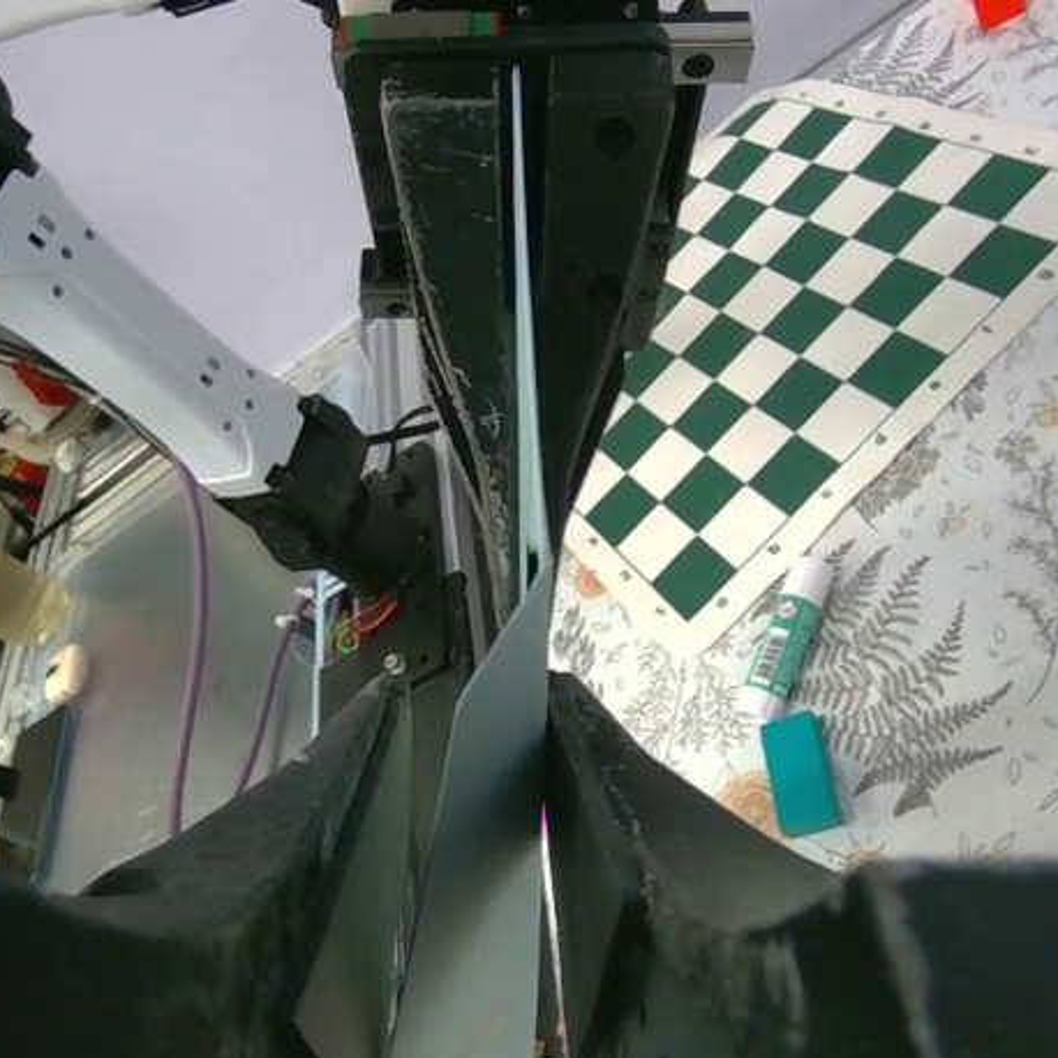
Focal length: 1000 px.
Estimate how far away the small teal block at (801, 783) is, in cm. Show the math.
Physical size ≈ 5.0 cm
Edges: (787, 718), (813, 833)
Apparent size = √((813 - 787)² + (833 - 718)²) = 118 px
Depth = focal length × physical size / apparent size = 1000 × 5.0 / 118 = 42.4 cm
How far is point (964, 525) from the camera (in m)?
0.448
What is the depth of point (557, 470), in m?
0.219
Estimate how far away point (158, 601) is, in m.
0.883
